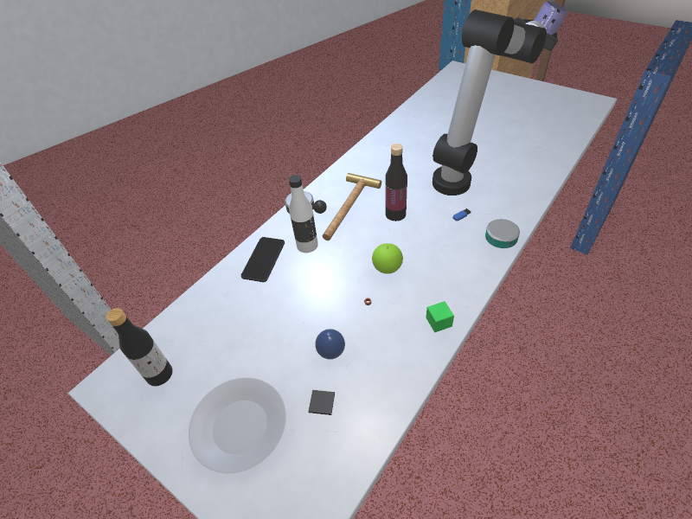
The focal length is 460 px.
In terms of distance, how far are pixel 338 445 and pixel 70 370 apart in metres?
1.766

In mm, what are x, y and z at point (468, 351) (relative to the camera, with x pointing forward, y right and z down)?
(2061, 546, 411)

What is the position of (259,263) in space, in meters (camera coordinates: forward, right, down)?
(1.241, -0.234, 0.010)

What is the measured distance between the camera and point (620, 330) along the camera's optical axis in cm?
207.8

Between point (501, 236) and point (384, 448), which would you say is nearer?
point (384, 448)

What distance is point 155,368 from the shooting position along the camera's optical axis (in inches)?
38.64

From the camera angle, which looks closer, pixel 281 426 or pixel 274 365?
pixel 281 426

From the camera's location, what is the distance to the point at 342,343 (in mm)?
1008

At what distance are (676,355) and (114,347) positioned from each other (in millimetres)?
2398

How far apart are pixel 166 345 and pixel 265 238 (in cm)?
39.2

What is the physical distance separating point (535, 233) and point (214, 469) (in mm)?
2153

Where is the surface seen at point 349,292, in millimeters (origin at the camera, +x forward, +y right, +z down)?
(1163, 8, 84)

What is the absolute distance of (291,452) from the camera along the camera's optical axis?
2.971 ft

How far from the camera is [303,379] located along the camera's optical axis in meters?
1.010

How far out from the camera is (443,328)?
106.5cm

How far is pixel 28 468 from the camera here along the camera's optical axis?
72.62 inches

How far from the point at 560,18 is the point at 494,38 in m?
0.436

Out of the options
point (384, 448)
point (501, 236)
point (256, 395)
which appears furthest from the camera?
point (501, 236)

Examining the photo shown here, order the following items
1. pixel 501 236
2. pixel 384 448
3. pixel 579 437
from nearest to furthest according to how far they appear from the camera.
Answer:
pixel 384 448
pixel 501 236
pixel 579 437

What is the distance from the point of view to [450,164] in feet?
4.325

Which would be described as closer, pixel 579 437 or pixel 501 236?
pixel 501 236

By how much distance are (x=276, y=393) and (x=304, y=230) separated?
0.429 m

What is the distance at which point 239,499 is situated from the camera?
0.855m
